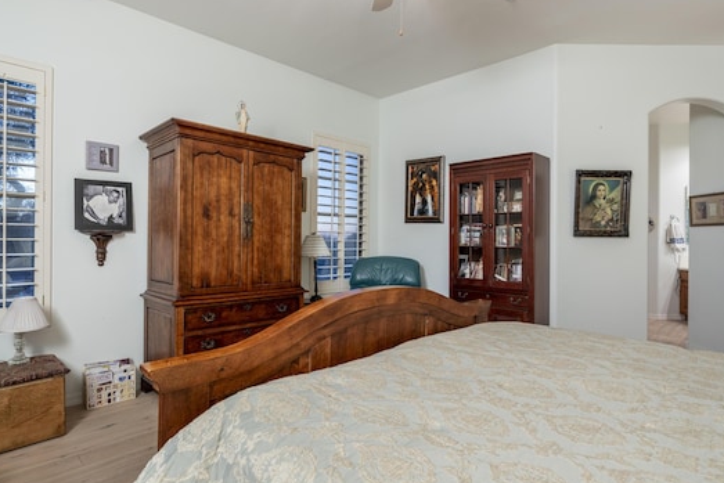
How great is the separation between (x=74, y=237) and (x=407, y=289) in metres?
2.46

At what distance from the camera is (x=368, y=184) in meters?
4.96

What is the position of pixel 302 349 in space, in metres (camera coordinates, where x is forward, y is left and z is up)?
(1.55, 0.22, -0.41)

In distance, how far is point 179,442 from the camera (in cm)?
117

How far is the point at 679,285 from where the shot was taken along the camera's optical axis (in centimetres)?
609

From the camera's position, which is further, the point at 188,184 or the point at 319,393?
the point at 188,184

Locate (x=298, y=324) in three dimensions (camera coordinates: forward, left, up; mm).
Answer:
(1512, 232, -304)

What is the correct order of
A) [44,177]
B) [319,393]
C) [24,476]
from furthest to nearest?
[44,177], [24,476], [319,393]

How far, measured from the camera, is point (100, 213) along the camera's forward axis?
9.83 ft

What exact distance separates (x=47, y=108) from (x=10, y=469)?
2.19 metres

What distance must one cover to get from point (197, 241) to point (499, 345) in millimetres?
2111

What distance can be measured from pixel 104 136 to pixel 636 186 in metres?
4.40

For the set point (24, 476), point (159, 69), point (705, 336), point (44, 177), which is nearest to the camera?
point (24, 476)

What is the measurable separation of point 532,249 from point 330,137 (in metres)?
2.46

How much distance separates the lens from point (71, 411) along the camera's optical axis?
287cm

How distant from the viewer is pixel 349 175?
15.6 feet

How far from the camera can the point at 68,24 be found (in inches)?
113

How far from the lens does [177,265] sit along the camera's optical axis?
2.78 meters

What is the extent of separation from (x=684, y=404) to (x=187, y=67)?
3.86m

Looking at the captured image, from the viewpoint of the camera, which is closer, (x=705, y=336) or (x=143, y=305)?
(x=143, y=305)

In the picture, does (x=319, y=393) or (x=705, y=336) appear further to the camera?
(x=705, y=336)

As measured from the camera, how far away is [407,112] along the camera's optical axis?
478 centimetres

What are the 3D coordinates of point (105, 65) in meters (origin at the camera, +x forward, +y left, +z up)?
(3.04, 1.89, 1.30)
